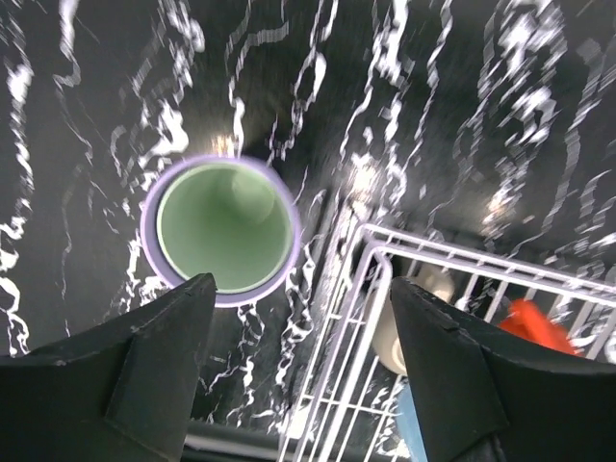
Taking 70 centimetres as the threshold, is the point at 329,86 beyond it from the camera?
no
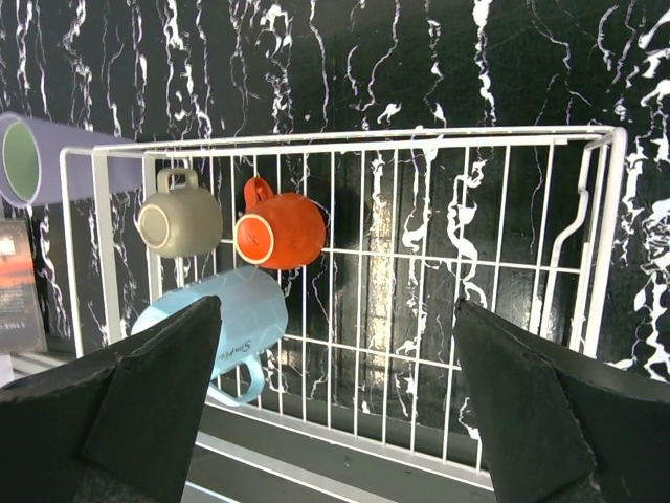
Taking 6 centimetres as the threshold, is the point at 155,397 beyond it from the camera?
yes
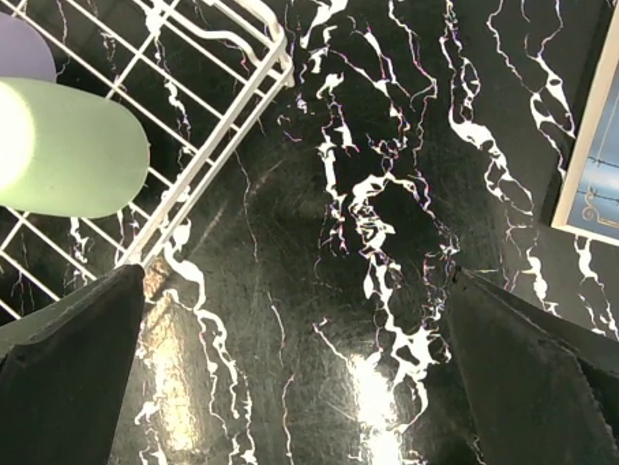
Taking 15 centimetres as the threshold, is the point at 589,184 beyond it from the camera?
yes
